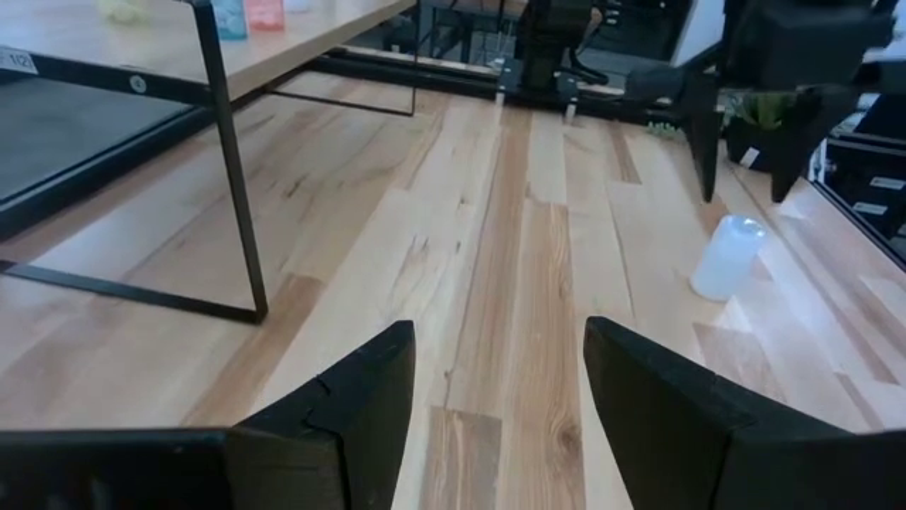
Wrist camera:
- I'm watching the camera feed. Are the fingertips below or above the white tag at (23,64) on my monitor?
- Below
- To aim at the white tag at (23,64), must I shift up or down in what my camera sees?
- Up
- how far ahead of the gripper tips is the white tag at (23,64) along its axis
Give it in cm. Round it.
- About 13 cm
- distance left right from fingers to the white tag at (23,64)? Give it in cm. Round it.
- Left: 21 cm
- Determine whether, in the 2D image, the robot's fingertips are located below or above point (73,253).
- Below
